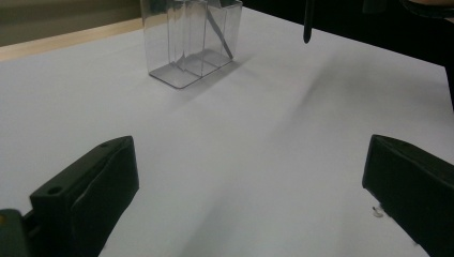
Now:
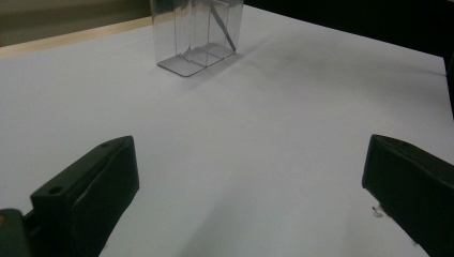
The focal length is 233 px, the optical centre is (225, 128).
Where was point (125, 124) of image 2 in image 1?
hidden
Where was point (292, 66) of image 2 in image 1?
[293, 75]
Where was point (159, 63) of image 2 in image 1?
[150, 73]
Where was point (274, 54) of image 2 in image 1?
[273, 61]
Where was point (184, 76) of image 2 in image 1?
[178, 88]
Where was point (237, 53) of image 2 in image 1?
[234, 60]
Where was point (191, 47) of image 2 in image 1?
[185, 55]
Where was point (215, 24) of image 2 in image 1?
[212, 30]
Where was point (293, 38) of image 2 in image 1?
[293, 43]
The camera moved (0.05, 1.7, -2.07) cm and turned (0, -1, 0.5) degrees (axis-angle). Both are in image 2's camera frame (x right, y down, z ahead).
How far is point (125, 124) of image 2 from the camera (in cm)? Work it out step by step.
Match in image 1: hidden, so can't triangulate
Estimated depth ≈ 22.4 cm
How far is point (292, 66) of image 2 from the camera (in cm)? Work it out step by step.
Match in image 1: (293, 75)
Lens distortion: small
Without the rotation = (293, 75) rotated by (0, 1, -0.5) degrees = (297, 74)
Parallax in y = 74 − 66 = 8 px, too small to triangulate
Estimated depth ≈ 37.0 cm
